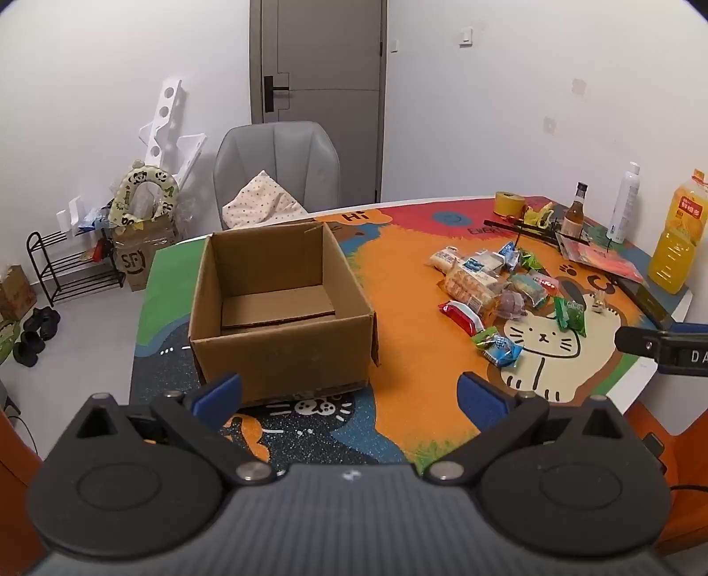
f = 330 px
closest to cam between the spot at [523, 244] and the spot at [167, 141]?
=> The spot at [523, 244]
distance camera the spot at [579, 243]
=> 0.628 m
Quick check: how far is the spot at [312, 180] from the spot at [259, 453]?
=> 1.092 m
